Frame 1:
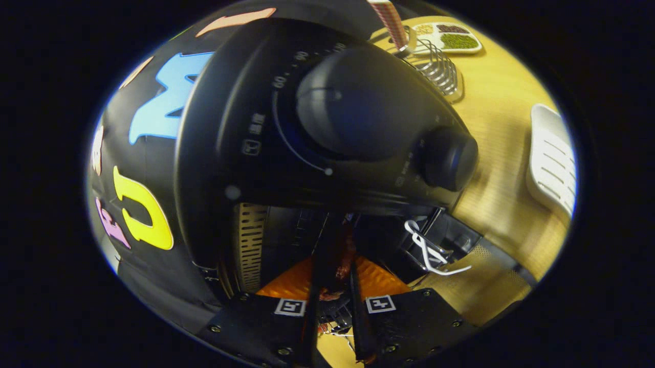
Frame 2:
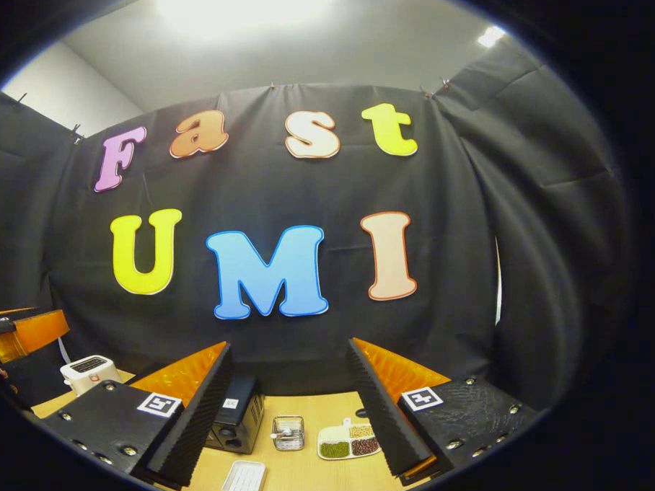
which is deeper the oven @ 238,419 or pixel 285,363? pixel 285,363
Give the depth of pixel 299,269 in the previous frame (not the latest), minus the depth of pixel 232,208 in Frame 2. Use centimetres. -51 cm
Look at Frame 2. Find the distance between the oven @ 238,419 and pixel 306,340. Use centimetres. 32 cm
